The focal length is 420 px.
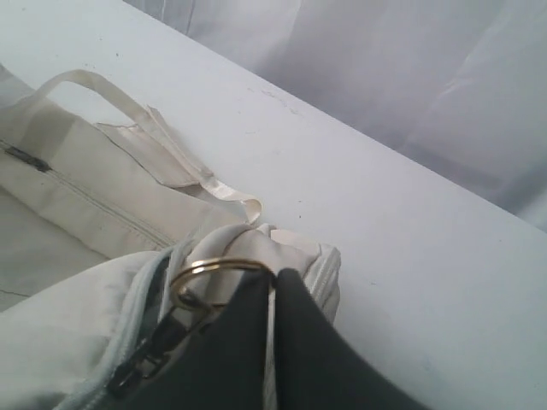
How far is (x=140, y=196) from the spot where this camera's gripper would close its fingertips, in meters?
0.311

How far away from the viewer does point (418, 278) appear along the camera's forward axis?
50.2 cm

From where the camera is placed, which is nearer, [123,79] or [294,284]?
[294,284]

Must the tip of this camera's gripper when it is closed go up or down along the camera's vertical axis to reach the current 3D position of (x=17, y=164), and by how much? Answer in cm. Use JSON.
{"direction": "up", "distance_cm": 5.3}

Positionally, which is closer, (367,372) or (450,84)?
(367,372)

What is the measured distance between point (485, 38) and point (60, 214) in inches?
22.05

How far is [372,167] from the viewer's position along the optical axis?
611 millimetres

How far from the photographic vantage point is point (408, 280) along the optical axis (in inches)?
19.46

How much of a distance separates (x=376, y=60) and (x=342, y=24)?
7.5 centimetres

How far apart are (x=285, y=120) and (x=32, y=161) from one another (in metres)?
0.338

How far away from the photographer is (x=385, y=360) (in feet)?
1.374

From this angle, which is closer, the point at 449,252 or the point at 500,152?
the point at 449,252

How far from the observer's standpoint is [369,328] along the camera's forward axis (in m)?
0.436

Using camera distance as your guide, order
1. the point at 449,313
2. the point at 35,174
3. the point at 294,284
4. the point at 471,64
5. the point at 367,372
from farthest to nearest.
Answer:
the point at 471,64
the point at 449,313
the point at 35,174
the point at 294,284
the point at 367,372

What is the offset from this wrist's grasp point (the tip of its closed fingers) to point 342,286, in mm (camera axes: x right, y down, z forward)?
(77, 76, 339)

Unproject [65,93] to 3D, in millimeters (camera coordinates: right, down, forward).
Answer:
(-245, -112, 504)

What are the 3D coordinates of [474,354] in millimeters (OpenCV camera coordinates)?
(218, 180, 458)

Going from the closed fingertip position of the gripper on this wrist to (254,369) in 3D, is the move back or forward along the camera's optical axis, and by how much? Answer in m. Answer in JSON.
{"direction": "back", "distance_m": 0.050}

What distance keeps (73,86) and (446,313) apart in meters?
0.514

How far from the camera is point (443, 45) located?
1.960ft

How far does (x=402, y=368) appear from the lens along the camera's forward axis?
41.8 cm

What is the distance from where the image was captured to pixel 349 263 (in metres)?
0.482

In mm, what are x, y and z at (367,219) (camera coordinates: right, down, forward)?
(122, 41, 538)

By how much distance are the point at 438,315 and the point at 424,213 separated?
0.154 m

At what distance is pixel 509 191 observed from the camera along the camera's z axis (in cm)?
71.9

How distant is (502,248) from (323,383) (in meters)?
0.612

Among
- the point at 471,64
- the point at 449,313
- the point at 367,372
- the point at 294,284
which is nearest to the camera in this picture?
the point at 367,372
